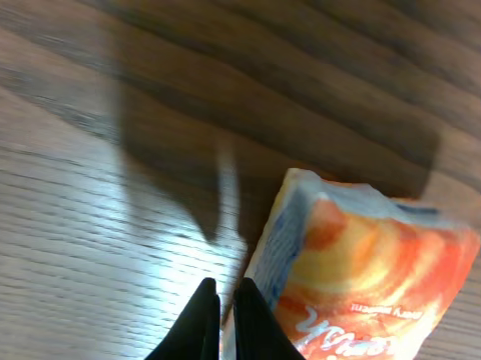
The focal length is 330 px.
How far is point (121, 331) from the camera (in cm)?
12.0
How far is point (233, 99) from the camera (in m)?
0.092
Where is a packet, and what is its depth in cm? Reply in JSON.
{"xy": [360, 265], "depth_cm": 8.6}
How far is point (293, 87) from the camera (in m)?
0.092
